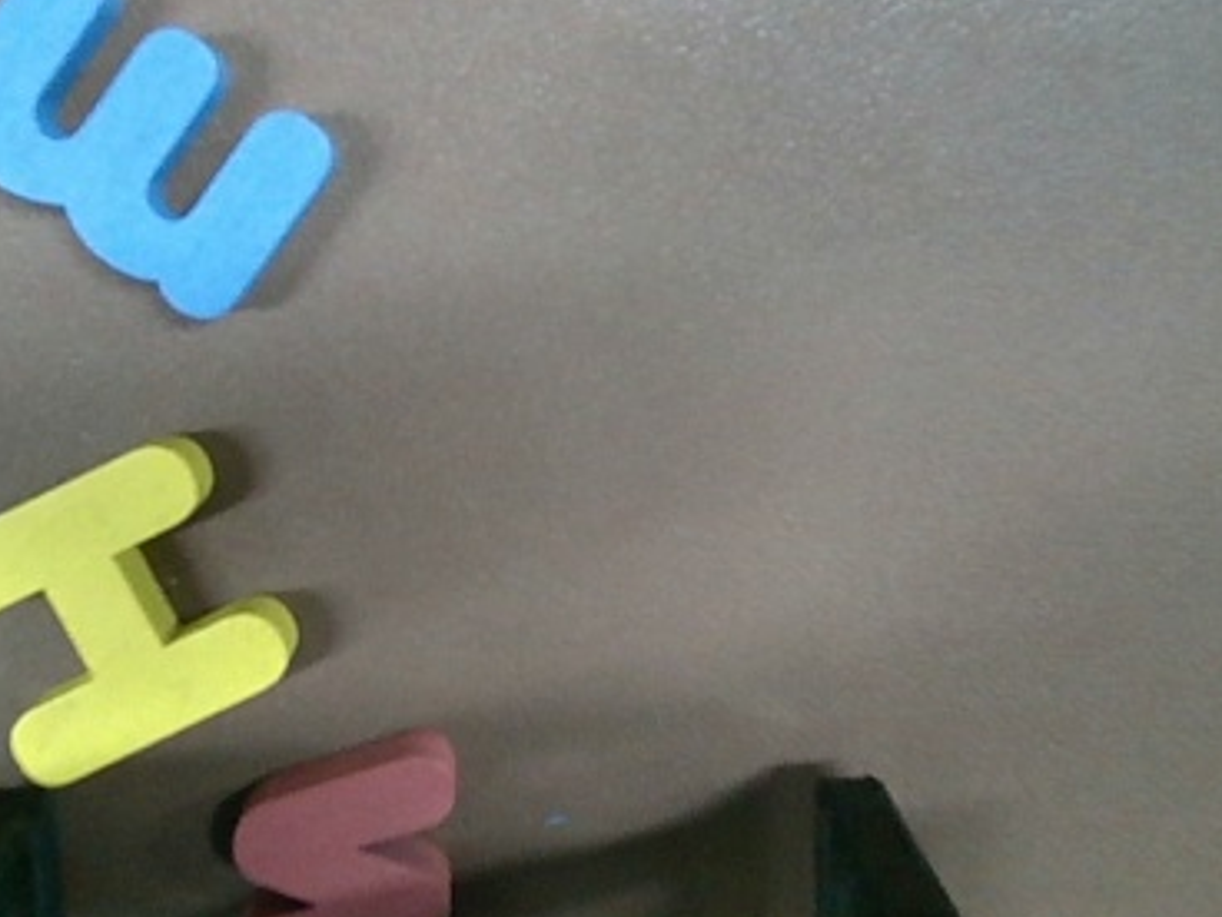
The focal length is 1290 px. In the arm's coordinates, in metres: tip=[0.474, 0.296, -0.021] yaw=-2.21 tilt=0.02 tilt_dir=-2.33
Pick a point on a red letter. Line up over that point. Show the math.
Red letter: pixel (347, 888)
Spot straight below the gripper: (439, 798)
Gap right in the image ≈ -0.009 m
Gap up in the image ≈ 0.001 m
Image right, in the arm's axes = (cos(yaw), sin(yaw)) = (cos(-2.21), sin(-2.21)) = (-0.597, -0.803)
Image up, in the arm's axes = (-sin(yaw), cos(yaw)) = (0.803, -0.597)
Move = gap right × image right + gap up × image up = -0.009 × (-0.597, -0.803) + 0.001 × (0.803, -0.597) = (0.006, 0.007) m
New position = tip + move = (0.474, 0.296) + (0.006, 0.007) = (0.480, 0.303) m
Distance to move = √(0.006² + 0.007²) = 0.009 m
Lined up already (within 0.02 m)? 0.009 < 0.02, so yes
